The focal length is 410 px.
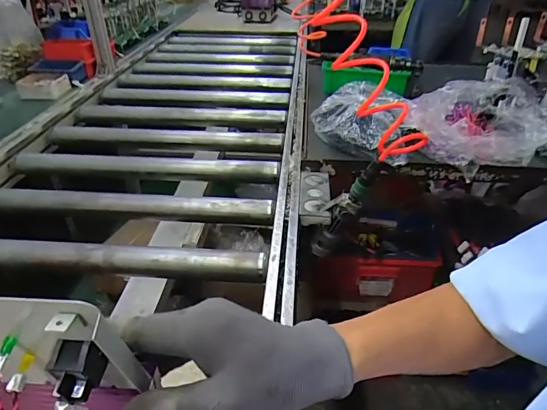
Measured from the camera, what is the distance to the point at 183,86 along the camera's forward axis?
53.85 inches

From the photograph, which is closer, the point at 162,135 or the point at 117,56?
the point at 162,135

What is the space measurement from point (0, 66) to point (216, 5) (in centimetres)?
137.6

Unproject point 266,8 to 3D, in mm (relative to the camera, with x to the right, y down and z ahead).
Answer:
(-32, -917, 1898)

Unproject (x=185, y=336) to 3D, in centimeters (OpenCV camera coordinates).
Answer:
(-5.3, 8.0, 24.6)

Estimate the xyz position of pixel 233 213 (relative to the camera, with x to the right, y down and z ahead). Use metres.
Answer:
(-0.073, 0.015, 0.750)

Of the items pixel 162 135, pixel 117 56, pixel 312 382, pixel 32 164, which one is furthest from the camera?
pixel 117 56

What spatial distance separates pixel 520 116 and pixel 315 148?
1.531ft

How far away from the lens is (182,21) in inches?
75.31

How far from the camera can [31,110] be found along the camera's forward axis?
110.9 cm

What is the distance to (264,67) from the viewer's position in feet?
4.731

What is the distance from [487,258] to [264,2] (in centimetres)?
179.5

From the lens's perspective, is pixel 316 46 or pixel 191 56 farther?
pixel 191 56

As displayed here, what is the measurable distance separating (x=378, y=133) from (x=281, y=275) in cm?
37.3

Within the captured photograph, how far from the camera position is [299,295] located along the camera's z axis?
102.6cm

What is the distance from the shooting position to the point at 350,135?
823 mm

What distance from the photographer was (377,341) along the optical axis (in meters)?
0.301

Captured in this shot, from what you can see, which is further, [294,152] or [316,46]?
[316,46]

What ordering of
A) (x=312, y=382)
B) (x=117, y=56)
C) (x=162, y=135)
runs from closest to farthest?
(x=312, y=382) → (x=162, y=135) → (x=117, y=56)

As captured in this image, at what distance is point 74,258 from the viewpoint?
628 mm

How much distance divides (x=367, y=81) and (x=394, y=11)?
117.7cm

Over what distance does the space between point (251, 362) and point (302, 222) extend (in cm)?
46.6

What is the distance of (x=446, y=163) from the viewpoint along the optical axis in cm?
80.3
